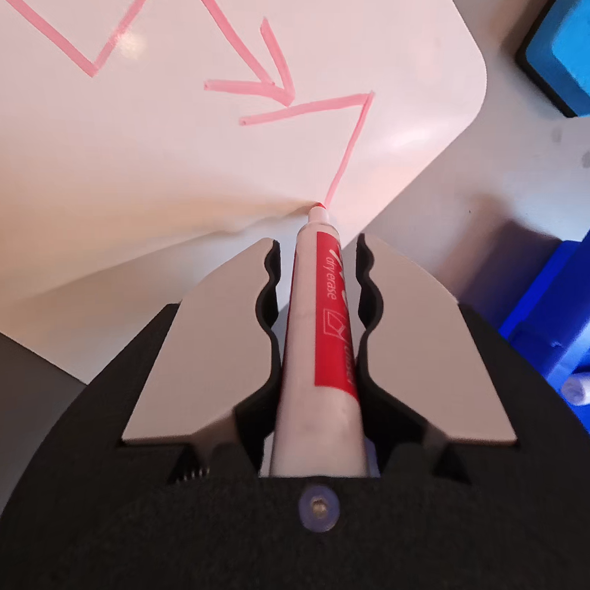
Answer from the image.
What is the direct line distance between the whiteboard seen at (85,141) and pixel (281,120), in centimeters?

Around 7.5 cm.

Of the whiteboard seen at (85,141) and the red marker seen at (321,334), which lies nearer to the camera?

The red marker.

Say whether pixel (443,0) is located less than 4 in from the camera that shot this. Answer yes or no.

No.

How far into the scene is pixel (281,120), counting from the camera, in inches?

Around 5.5 in.

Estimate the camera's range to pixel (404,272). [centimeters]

Around 10.4 cm.

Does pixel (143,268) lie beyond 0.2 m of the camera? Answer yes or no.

No.

